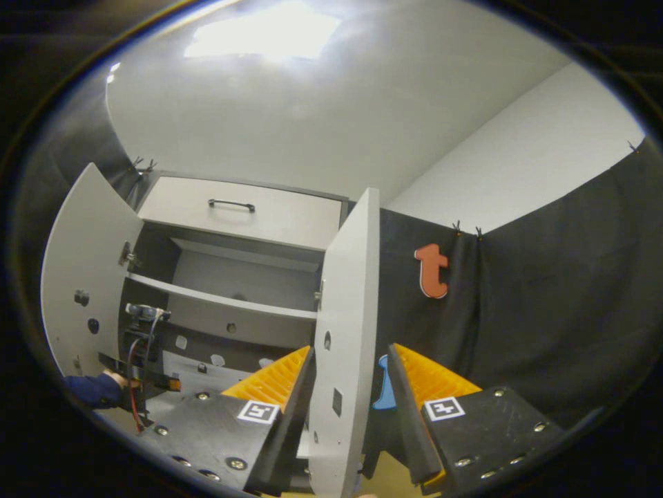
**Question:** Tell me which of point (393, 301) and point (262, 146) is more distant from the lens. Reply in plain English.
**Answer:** For point (393, 301) versus point (262, 146), the deeper object is point (262, 146).

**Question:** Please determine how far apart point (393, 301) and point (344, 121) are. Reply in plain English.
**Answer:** The real-world distance between point (393, 301) and point (344, 121) is approximately 5.3 ft.

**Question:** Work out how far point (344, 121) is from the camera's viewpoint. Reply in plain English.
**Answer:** The camera's distance to point (344, 121) comes out to 5.1 ft.

